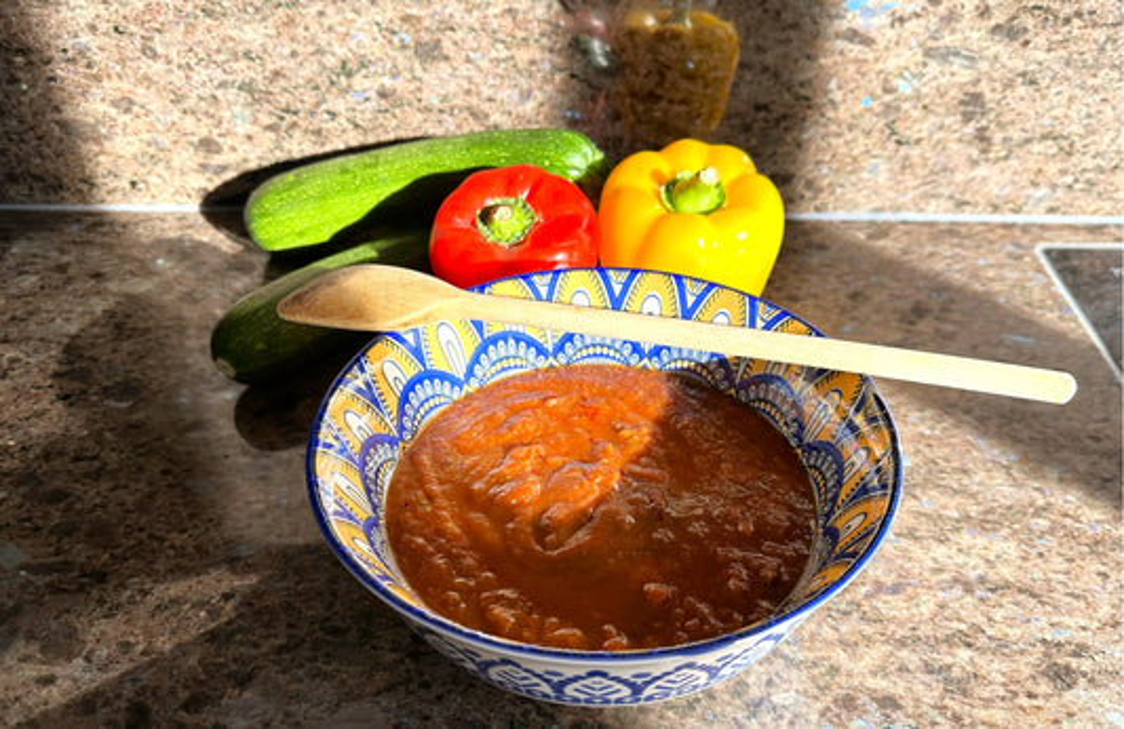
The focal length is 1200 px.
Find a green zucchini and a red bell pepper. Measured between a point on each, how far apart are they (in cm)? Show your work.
Green zucchini: at (401, 184), depth: about 58.8 cm
Red bell pepper: at (513, 226), depth: about 54.6 cm
Difference across the image: about 6.2 cm
Depth difference = 58.8 - 54.6 = 4.2 cm
Straight-line distance = sqrt(difference across the image^2 + depth difference^2) = sqrt(6.2^2 + 4.2^2) = 7.5 cm
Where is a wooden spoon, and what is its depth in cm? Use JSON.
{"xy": [448, 302], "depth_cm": 43.9}
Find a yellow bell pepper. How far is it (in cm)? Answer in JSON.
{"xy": [692, 215], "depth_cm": 54.6}
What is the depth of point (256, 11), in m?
0.576
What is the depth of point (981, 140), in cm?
62.2
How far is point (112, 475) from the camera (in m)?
0.481
